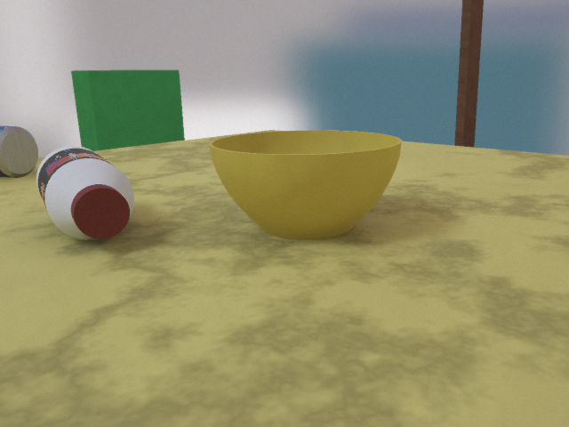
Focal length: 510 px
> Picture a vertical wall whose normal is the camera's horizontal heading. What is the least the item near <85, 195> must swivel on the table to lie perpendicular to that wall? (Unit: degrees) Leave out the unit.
27
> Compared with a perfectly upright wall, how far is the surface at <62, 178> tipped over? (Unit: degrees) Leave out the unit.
42
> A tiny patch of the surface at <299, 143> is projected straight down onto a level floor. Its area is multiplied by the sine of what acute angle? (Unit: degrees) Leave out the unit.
12
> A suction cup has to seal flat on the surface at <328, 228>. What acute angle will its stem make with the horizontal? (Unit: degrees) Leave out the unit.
41
